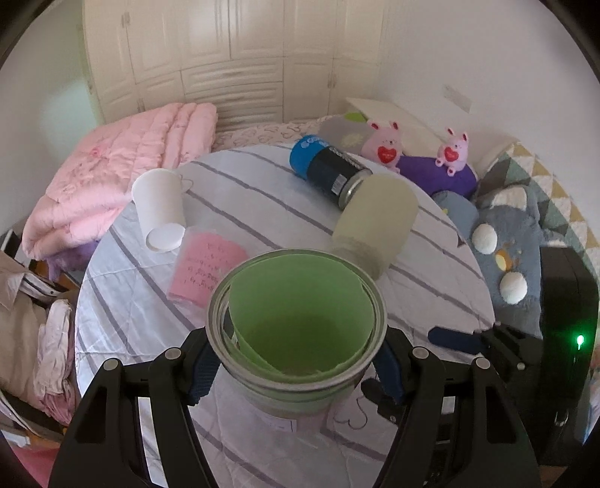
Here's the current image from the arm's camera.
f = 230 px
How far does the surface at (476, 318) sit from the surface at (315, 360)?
The straight-line distance between the surface at (315, 360) and the surface at (476, 318) is 8.5 inches.

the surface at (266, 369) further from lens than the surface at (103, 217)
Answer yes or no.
no

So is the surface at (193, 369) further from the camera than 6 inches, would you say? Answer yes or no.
no

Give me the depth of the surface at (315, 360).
Relative to the camera, the surface at (315, 360) sits at a depth of 4.9 inches.

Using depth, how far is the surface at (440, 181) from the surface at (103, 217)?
A straight line from the surface at (440, 181) to the surface at (103, 217) would be 46.1 inches long.

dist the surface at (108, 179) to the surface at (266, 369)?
Taking depth into account, the surface at (108, 179) and the surface at (266, 369) are 35.0 inches apart.

